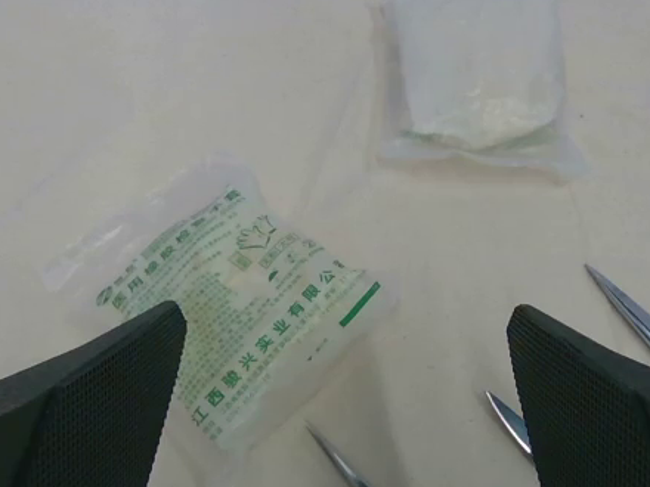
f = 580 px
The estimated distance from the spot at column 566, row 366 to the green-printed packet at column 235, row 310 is 12 cm.
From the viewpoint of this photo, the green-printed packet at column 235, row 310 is 20 cm away.
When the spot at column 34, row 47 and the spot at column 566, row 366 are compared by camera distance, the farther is the spot at column 34, row 47.
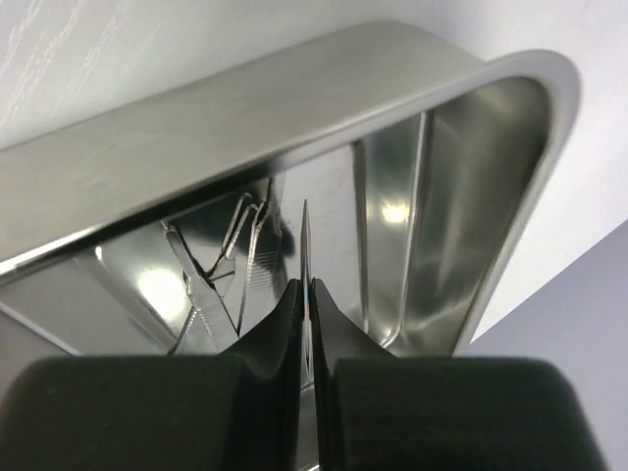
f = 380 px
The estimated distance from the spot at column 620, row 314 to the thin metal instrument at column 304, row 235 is 38 cm.
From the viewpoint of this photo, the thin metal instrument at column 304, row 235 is 14 cm away.
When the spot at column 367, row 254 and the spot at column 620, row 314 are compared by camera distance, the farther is the spot at column 620, row 314.
